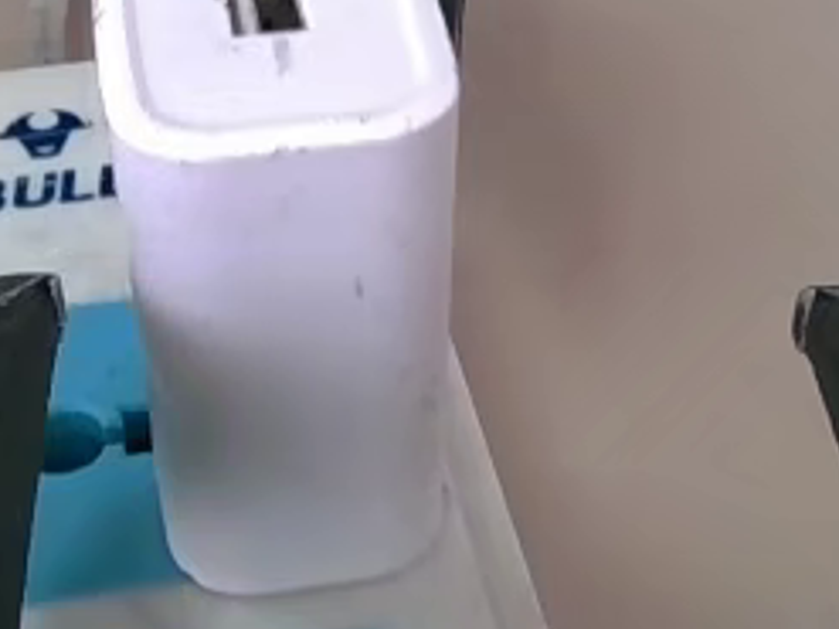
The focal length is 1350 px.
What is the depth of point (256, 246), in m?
0.089
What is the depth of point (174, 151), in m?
0.084
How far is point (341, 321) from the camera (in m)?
0.094
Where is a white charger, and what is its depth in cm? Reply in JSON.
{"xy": [266, 215], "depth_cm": 8.8}
